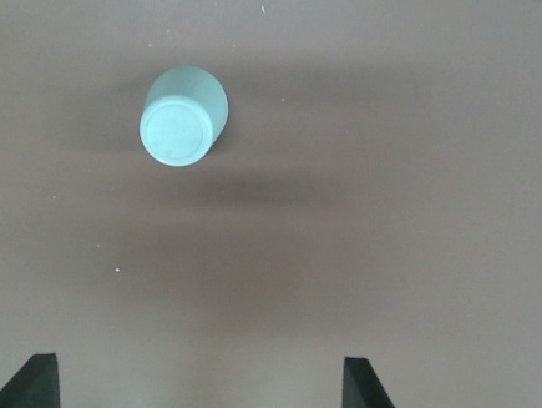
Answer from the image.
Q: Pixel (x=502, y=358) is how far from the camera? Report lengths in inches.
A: I'd estimate 22.7 in.
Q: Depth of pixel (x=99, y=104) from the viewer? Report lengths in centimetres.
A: It's about 43.2 cm away.
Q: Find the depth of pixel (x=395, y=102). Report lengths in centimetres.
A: Estimated at 44.8 cm.
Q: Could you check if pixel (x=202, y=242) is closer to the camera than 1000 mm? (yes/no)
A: Yes.
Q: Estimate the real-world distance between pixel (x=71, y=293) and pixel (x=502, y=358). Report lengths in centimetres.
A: It's about 49.5 cm.
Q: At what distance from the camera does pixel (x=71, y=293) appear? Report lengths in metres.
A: About 0.514 m.
